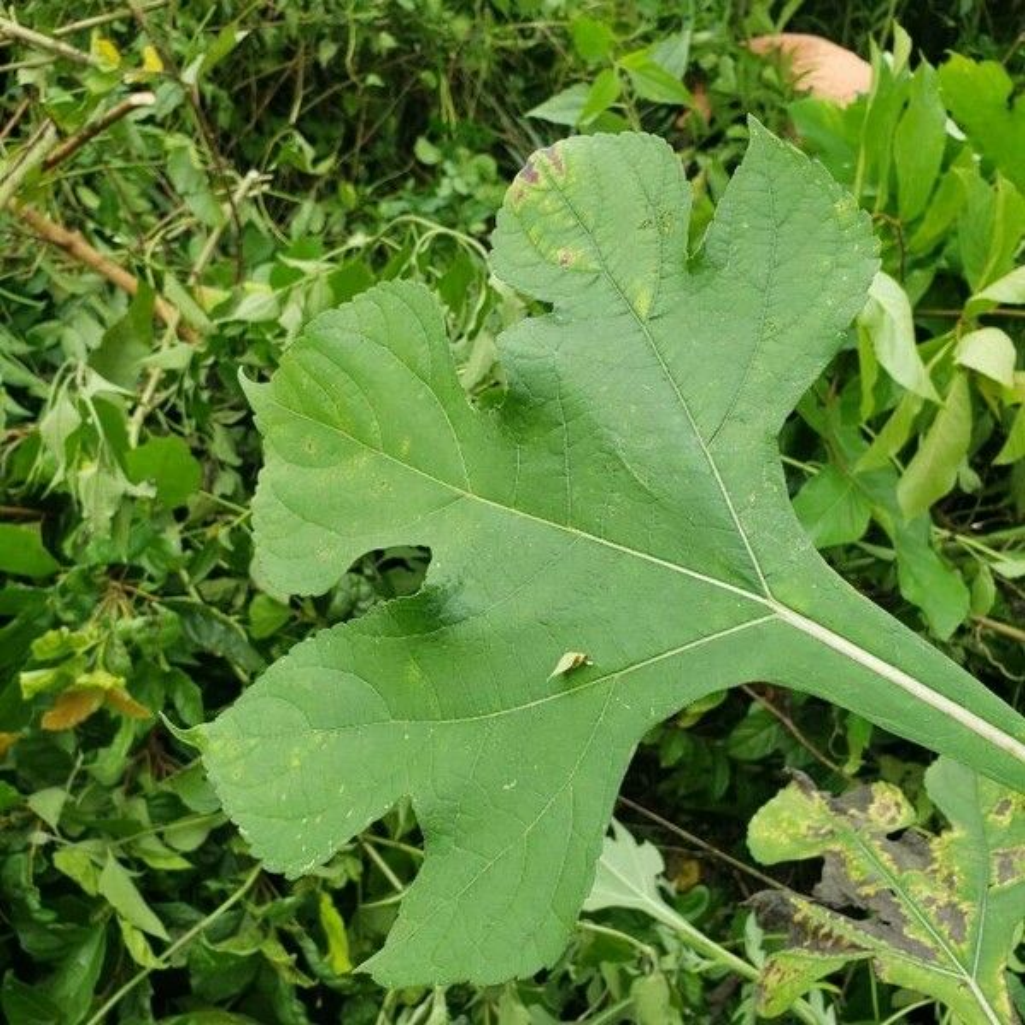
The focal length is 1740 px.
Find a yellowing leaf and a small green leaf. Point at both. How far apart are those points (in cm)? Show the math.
Yellowing leaf: pixel (74, 708), depth ≈ 98.9 cm
Small green leaf: pixel (919, 144), depth ≈ 108.8 cm
Difference in the image plane ≈ 60.7 cm
Depth difference = 108.8 - 98.9 = 9.9 cm
Total distance = sqrt(difference in the image plane^2 + depth difference^2) = sqrt(60.7^2 + 9.9^2) = 61.5 cm
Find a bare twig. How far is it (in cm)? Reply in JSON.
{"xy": [96, 262], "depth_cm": 119.5}
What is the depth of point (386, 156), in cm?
152.2
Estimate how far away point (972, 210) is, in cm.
107.8
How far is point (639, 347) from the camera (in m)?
0.86
